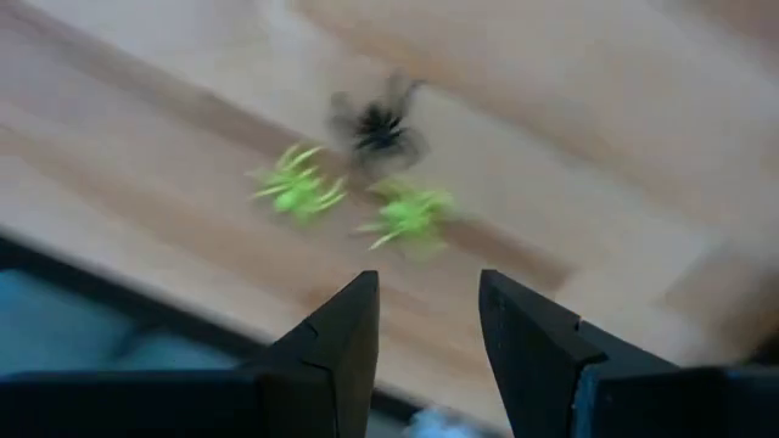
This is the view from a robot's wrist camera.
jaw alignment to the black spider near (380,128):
1.7 centimeters to the left / 3.7 centimeters up
